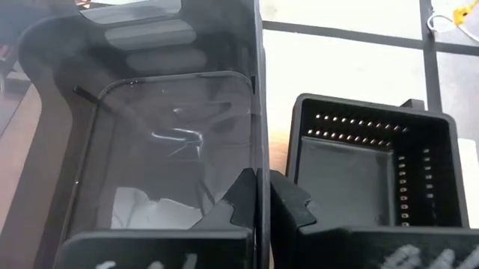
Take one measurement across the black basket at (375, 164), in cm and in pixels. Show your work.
Physical span ≈ 12.8 cm
Edge pixels: (287, 161), (459, 159)
Span in pixels = √((459 − 287)² + (161 − 159)²) = 172 px
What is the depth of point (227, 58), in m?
0.183
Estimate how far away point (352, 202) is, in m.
0.219
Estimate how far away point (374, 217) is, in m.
0.215
